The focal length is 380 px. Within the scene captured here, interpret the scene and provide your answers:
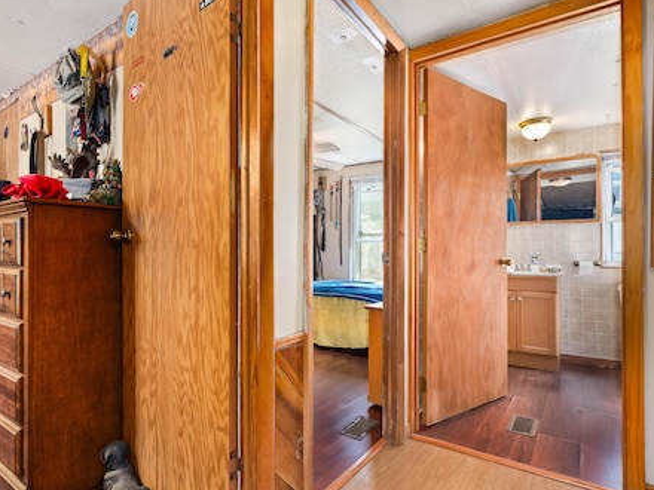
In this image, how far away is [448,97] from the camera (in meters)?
2.48

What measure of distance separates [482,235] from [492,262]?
0.22 meters

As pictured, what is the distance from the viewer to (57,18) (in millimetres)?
1937

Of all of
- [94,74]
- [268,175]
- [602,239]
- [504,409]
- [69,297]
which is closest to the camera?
[268,175]

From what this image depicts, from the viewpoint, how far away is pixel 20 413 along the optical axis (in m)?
1.35

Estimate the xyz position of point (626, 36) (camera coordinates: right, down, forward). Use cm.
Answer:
(133, -94, 184)

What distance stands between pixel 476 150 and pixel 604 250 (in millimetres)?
2119

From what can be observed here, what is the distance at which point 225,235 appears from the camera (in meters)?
1.17

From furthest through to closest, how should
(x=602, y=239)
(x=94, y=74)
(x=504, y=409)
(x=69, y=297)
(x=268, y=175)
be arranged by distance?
1. (x=602, y=239)
2. (x=504, y=409)
3. (x=94, y=74)
4. (x=69, y=297)
5. (x=268, y=175)

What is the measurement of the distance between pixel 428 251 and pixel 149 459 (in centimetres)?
179

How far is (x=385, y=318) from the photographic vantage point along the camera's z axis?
2185mm

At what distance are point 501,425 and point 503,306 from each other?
80 cm

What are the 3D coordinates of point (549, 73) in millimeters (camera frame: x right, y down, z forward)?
(1554, -1214, 2847)

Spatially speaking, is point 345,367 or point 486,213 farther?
point 345,367

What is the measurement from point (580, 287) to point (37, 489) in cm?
439

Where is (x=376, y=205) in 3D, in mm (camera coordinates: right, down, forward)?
(727, -598, 5891)

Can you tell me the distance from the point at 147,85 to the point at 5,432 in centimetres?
152

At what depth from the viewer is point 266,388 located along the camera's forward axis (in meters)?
1.20

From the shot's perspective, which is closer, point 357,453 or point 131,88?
point 131,88

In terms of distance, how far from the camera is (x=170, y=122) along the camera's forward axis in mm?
1380

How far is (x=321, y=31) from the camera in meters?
2.26

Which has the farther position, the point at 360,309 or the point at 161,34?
the point at 360,309

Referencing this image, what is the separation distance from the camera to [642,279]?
5.89 feet
